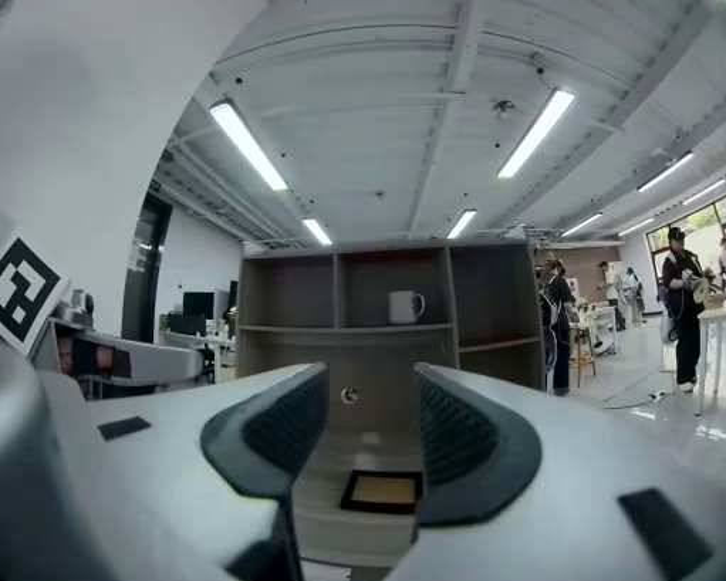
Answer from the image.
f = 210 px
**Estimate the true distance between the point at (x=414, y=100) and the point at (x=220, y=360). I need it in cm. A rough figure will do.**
359 centimeters

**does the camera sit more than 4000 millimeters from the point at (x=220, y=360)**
no

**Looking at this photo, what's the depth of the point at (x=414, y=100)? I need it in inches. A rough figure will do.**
57 inches

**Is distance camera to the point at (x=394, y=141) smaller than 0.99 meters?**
no

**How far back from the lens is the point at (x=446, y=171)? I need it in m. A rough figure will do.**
2.53 meters

